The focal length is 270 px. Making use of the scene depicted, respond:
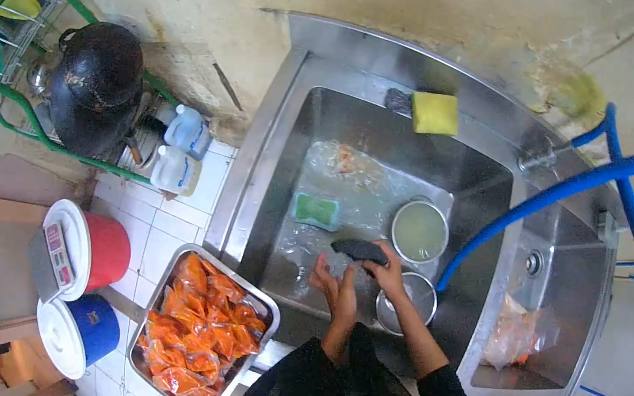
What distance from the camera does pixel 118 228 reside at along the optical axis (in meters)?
1.305

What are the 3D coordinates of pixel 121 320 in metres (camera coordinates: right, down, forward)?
(-1.195, 0.710, 1.165)

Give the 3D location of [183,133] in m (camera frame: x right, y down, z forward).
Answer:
(-0.595, -0.301, 1.070)

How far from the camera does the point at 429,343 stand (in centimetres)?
40.3

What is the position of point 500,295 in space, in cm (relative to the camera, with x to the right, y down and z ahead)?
(39.9, 20.0, 44.8)

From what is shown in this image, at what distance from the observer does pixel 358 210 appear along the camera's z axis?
0.780 metres

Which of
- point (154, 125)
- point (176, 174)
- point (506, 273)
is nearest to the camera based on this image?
point (506, 273)

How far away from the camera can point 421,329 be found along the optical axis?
16.83 inches

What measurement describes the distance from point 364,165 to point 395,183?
10.9 centimetres

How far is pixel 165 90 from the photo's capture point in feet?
3.215

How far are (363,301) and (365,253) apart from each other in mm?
198

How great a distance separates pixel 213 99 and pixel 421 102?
91.0cm

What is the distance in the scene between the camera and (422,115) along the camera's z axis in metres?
0.482

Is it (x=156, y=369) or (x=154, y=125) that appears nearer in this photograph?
(x=156, y=369)

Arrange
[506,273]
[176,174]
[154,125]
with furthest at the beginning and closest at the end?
1. [176,174]
2. [154,125]
3. [506,273]

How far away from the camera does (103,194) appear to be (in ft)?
4.311

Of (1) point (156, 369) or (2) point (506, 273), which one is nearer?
(1) point (156, 369)

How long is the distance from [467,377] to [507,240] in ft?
1.025

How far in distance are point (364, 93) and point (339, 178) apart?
12.10 inches

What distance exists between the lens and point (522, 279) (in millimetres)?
736

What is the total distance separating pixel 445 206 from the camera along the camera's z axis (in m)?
0.788

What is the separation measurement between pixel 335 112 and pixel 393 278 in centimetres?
52.0
